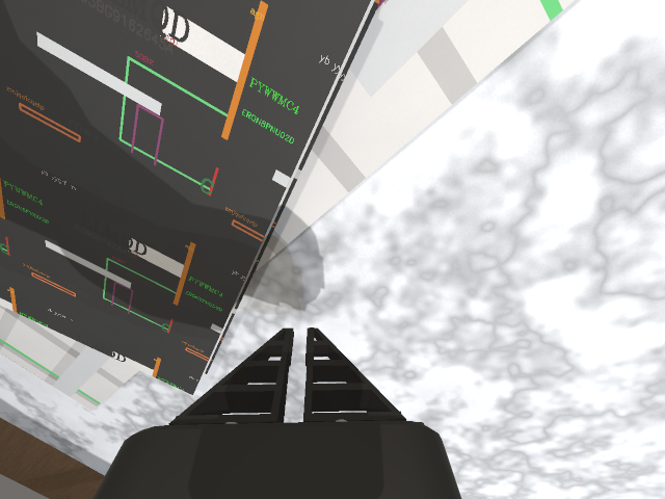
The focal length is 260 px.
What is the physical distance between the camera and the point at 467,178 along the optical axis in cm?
10.2

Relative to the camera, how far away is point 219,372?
0.179 meters

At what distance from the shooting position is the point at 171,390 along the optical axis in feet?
0.649

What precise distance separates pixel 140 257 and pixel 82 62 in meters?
0.074

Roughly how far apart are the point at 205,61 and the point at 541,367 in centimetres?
20.0

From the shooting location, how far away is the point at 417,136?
98 millimetres

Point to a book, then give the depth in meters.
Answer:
[156, 160], 0.098 meters

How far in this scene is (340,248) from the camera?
12.4cm

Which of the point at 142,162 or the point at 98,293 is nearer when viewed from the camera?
the point at 142,162

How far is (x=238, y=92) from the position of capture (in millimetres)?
83

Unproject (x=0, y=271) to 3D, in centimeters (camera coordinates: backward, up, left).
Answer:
(-13.9, -1.2, 17.8)

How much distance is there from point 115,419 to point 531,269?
336 millimetres

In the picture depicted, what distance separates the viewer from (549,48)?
0.082 m

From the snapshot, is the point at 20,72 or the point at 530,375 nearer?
the point at 20,72

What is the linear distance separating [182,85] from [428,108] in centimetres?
8.3

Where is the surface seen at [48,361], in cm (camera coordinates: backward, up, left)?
(-20.1, -8.7, 22.0)

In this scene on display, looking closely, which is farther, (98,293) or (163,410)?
(163,410)

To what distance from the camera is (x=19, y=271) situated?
0.137 metres
